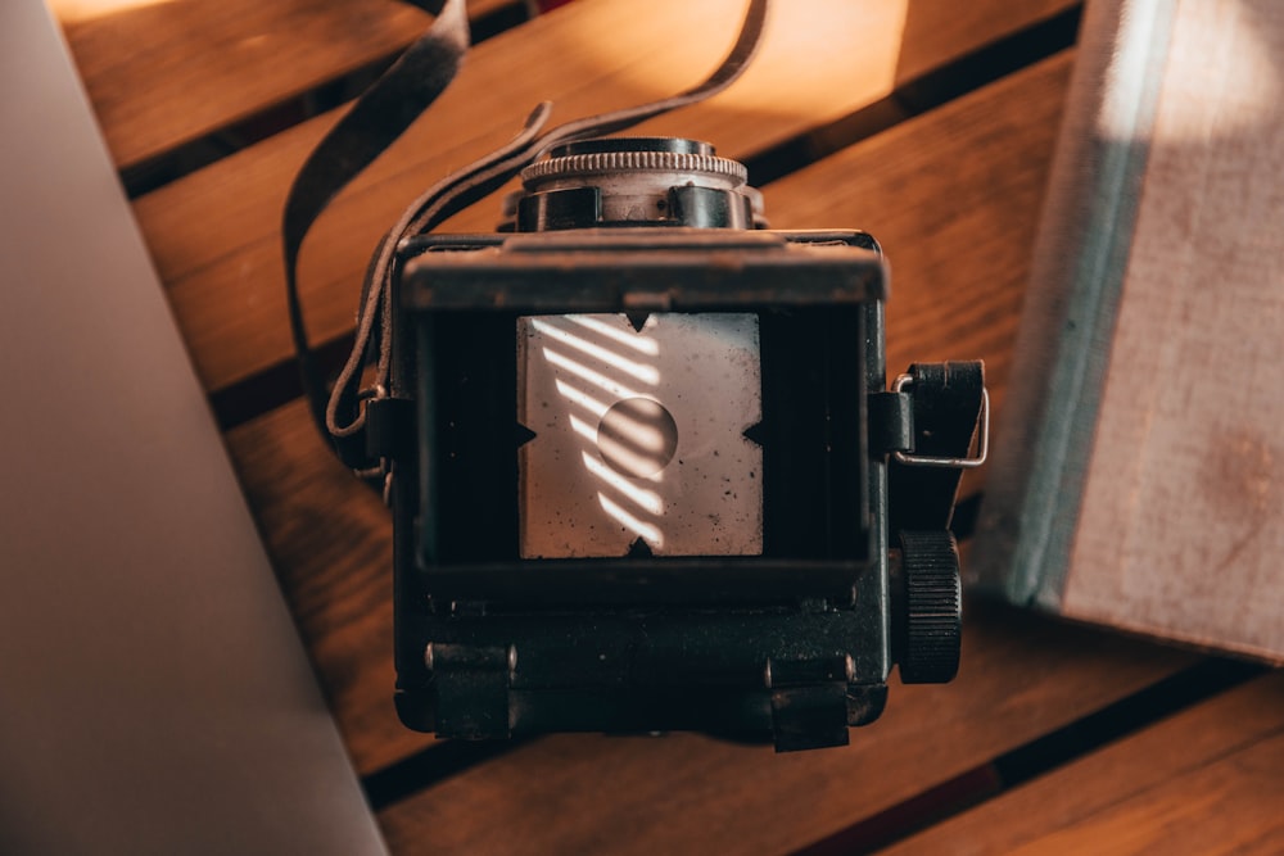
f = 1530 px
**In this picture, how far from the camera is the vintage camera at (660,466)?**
27.0 cm.

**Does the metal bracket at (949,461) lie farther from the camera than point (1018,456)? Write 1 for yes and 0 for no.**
0

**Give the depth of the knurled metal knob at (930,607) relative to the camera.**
28.5 cm.

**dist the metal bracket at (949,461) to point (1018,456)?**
5.6 cm.

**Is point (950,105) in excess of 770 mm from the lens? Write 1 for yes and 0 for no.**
0

